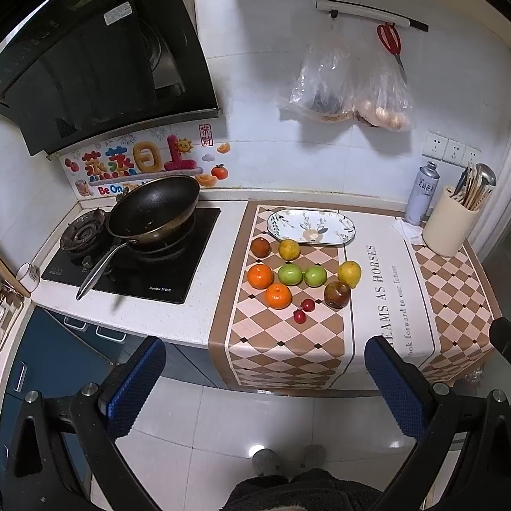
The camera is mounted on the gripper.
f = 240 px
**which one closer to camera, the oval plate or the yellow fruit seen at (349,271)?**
Of the oval plate and the yellow fruit seen at (349,271), the one in front from the camera's view is the yellow fruit.

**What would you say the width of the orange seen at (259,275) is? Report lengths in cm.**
The physical width of the orange seen at (259,275) comes out to 7 centimetres.

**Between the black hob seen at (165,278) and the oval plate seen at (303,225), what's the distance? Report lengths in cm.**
Measured point to point, the black hob seen at (165,278) and the oval plate seen at (303,225) are 46 centimetres apart.

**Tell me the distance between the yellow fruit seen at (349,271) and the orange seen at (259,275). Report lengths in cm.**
The Euclidean distance from the yellow fruit seen at (349,271) to the orange seen at (259,275) measures 23 centimetres.

